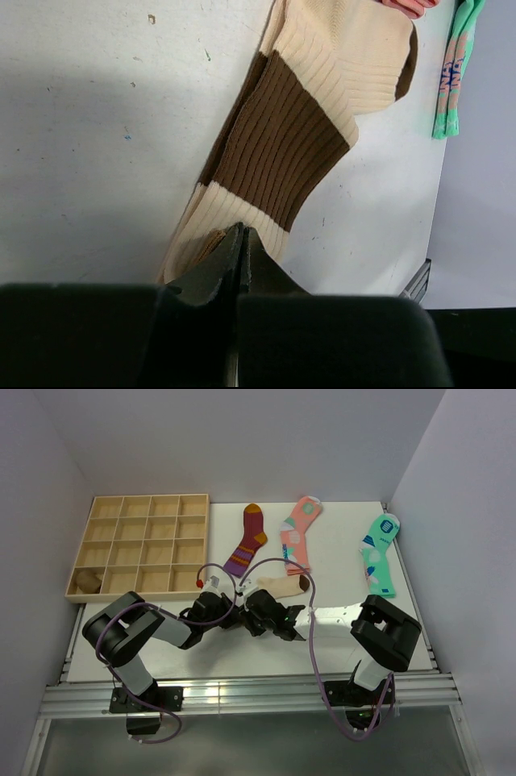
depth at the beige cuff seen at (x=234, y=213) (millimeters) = 146
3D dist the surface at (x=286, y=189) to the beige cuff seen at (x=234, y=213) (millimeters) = 39
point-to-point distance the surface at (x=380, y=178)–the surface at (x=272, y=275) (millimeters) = 255
